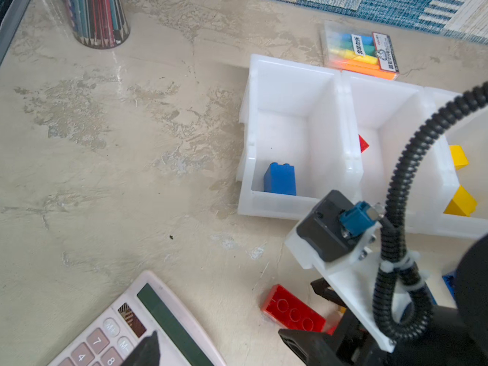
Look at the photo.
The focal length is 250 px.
<question>Starting above the pink calculator, does the gripper need to move right in the image to reach the blue lego @ <278, 179>?</question>
<answer>Yes</answer>
<question>On the horizontal interval spanning the centers of the red lego @ <283, 307> and the pink calculator, which end, right or left, is the pink calculator at?</question>
<answer>Left</answer>
<question>Which gripper side, left or right, should face away from the red lego @ <283, 307> for a sideways push, as the camera sees it?</question>
<answer>Left</answer>
<question>Does dragging the yellow brick @ <461, 206> rightward take it away from the middle of the image?</question>
<answer>Yes</answer>
<question>If the items were numbered upward starting from the bottom of the picture, which of the pink calculator or the yellow brick @ <461, 206> gets the smaller number?</question>
<answer>The pink calculator</answer>
<question>Which of the two gets the larger horizontal pixel coordinate, the yellow brick @ <461, 206> or the blue lego @ <278, 179>?</question>
<answer>The yellow brick</answer>
